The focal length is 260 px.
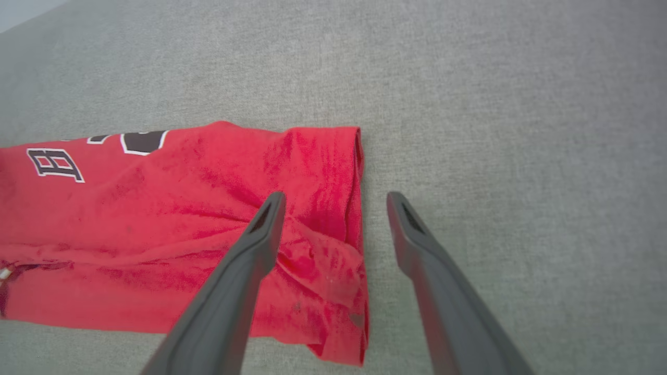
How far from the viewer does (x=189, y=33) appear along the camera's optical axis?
0.23 m

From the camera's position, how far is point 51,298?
0.575ft

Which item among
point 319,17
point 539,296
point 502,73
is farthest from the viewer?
point 319,17

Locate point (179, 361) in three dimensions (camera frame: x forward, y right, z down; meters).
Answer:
(0.051, -0.032, 0.037)

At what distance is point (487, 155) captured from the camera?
14.6 cm

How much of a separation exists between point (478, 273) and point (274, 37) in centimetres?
21.7

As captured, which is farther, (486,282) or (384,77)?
(384,77)

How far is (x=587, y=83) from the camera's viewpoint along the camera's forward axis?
0.15 meters

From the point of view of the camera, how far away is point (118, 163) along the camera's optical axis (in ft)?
0.61

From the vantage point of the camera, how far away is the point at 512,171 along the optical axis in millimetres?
142

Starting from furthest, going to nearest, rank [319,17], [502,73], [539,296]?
[319,17] > [502,73] > [539,296]

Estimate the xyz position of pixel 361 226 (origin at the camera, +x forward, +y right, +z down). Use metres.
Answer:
(0.149, 0.017, 0.025)

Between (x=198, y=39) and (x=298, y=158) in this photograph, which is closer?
(x=298, y=158)

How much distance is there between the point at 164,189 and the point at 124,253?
5.5 cm

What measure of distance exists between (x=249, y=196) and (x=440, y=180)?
0.381 feet

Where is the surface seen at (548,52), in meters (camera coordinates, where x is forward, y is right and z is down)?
(0.155, 0.137, -0.082)

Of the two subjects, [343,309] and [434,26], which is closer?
[343,309]

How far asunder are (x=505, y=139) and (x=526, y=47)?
6.7 cm

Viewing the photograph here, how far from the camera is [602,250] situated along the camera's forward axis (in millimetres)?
124

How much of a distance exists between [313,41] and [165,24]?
0.17m

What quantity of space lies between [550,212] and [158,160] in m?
0.24

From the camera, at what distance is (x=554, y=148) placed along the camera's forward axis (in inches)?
5.50

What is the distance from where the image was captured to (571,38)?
6.12 inches
